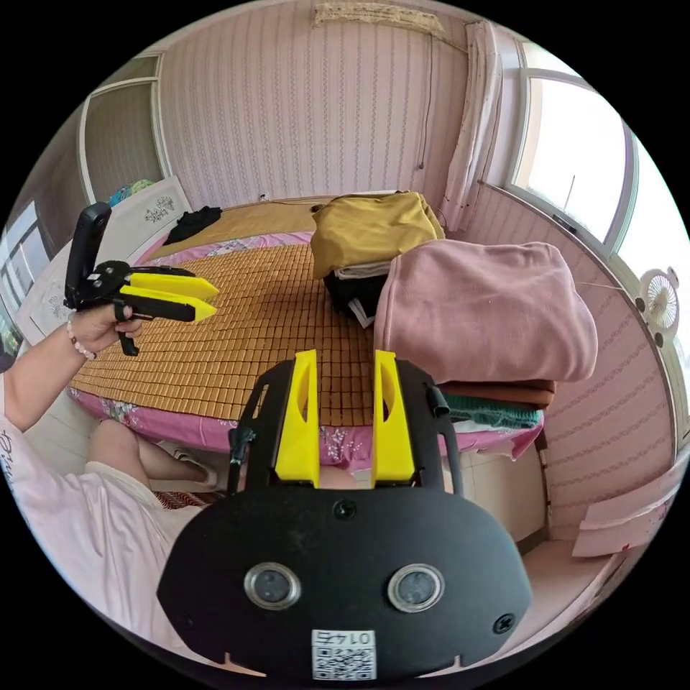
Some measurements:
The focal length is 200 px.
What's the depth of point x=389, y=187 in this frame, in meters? approximately 1.52 m
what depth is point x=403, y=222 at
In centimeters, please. approximately 42 cm
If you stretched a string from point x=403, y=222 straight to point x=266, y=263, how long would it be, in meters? approximately 0.63 m
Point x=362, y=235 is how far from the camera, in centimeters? approximately 43 cm
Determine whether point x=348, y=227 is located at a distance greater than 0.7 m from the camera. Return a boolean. false
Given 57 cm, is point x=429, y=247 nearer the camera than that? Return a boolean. true
